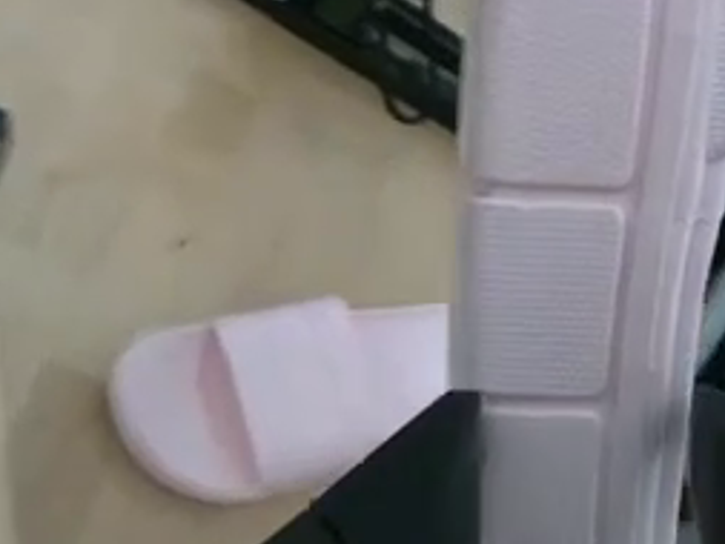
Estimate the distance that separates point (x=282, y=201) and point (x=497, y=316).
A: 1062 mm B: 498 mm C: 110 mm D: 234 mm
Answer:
B
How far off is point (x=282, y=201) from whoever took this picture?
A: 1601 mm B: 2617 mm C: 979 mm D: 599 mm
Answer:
D
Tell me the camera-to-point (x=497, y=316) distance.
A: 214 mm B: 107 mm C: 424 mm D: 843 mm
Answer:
B
